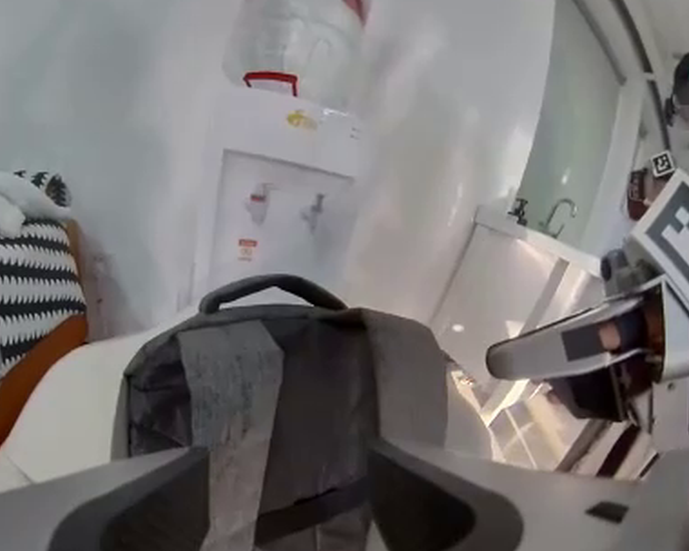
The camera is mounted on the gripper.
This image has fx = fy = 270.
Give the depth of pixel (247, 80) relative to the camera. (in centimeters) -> 43.1 cm or so.
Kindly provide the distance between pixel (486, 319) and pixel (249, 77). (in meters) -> Just about 1.091 m.
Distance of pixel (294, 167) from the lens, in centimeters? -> Estimated at 43.9 cm.
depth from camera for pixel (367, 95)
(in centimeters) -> I'd say 74.2 cm.
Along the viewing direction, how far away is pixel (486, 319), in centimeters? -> The depth is 106.0 cm.
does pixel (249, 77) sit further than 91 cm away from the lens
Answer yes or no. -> No.
